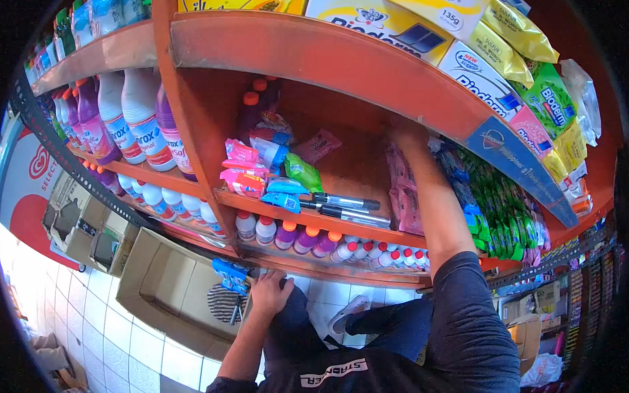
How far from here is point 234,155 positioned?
0.986 ft

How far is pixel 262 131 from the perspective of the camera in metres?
0.317

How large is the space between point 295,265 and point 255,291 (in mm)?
400

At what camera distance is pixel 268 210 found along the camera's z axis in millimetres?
356

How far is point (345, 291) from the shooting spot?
908 millimetres

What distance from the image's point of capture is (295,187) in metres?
0.305

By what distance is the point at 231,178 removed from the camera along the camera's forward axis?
0.270m

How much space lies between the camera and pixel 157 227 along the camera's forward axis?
624mm

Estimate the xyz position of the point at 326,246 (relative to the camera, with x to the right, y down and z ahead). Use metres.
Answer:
(0.031, 0.132, 0.535)

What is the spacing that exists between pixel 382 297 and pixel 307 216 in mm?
844

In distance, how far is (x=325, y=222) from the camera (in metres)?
0.354

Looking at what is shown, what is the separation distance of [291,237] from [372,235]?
0.756 feet

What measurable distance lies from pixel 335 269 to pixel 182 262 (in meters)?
0.700

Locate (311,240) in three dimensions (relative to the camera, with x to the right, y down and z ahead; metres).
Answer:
(-0.009, 0.112, 0.519)

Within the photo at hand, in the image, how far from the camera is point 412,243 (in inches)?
14.29

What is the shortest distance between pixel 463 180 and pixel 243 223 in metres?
0.538

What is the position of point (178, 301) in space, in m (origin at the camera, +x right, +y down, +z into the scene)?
(-0.595, 0.464, 0.682)
